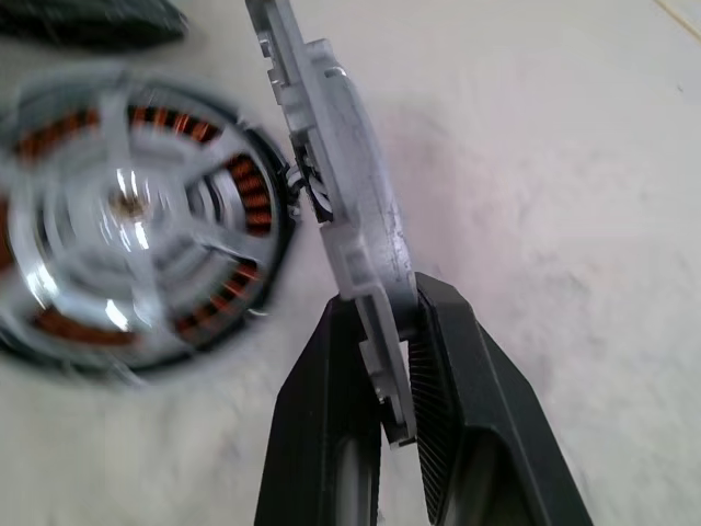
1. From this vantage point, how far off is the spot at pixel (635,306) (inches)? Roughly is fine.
6
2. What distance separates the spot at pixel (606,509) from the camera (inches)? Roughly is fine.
5
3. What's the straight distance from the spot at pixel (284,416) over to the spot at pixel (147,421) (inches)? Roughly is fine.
3
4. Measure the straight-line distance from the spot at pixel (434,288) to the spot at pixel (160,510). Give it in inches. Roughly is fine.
4
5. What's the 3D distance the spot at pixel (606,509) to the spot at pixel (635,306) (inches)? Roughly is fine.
3
